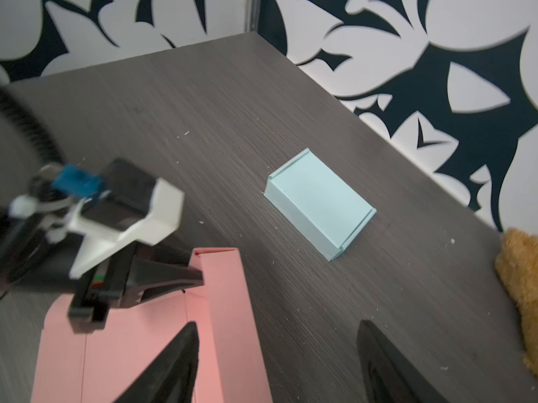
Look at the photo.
The side of the image the pink box at pixel (x=89, y=367) must move toward to reach the light blue box at pixel (x=325, y=209) is the right.
In image coordinates, the brown teddy bear lies on the following side of the gripper: right.
In image terms, the vertical direction the light blue box at pixel (x=325, y=209) must move to reach the pink box at pixel (x=89, y=367) is down.
